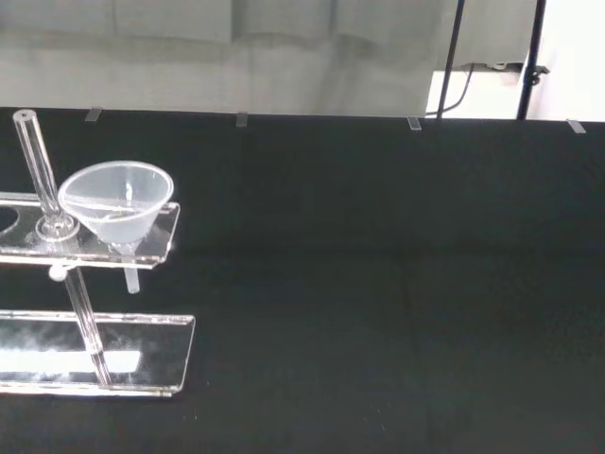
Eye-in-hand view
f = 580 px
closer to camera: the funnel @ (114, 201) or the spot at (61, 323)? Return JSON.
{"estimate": "funnel @ (114, 201)"}

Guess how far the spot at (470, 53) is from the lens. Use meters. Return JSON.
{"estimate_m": 2.543}

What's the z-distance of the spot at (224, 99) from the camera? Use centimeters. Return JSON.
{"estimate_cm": 146.4}

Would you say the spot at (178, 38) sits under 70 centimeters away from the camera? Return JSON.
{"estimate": false}

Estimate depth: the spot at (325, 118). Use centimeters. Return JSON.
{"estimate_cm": 100.8}

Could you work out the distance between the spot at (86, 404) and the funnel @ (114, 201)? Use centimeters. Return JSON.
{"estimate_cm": 21.0}

